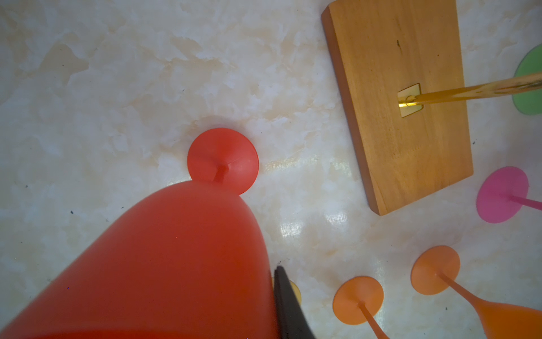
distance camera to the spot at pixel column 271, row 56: 0.192 m
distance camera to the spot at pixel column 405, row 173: 0.212 m
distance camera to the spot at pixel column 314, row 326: 0.272 m
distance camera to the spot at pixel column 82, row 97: 0.183 m
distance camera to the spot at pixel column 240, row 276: 0.061 m
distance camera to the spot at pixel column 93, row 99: 0.185 m
